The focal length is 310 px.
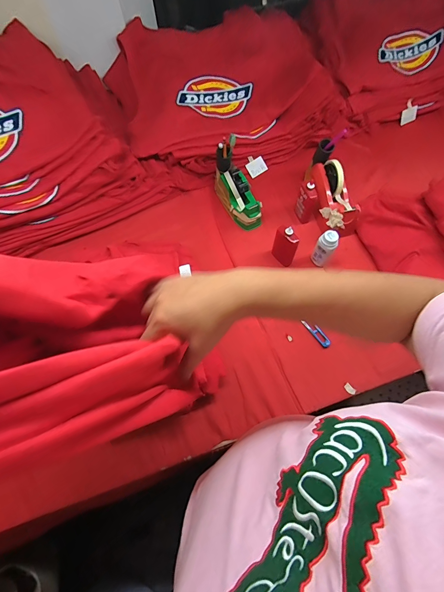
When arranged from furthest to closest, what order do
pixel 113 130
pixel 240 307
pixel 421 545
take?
1. pixel 113 130
2. pixel 240 307
3. pixel 421 545

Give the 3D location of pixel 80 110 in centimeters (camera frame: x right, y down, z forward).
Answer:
(-33.3, -43.7, 73.1)

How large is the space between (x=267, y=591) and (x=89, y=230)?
806mm

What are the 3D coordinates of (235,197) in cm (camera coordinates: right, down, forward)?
(3.5, -25.0, 78.5)

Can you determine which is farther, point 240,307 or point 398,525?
point 240,307

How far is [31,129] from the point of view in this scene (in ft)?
2.36

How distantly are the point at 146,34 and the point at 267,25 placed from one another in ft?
1.11

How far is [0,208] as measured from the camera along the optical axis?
27.45 inches

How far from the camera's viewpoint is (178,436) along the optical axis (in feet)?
2.00

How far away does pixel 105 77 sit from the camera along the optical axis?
0.91 meters

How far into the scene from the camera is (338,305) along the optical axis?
339 mm

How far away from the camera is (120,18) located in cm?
82.7

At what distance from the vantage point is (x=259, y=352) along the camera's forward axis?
67.5 centimetres

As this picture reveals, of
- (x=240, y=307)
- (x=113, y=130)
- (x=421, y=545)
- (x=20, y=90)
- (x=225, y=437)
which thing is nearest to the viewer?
(x=421, y=545)

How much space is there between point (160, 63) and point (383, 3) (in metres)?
0.65

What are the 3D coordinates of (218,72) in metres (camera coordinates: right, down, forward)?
(-0.010, -0.644, 0.892)

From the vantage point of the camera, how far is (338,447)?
26.0 centimetres

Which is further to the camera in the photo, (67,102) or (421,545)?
(67,102)

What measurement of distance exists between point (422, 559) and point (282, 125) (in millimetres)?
910

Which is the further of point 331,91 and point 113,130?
point 113,130

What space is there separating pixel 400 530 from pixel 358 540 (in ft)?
0.09

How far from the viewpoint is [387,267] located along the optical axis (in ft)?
2.47

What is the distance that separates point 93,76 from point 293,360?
94.4cm
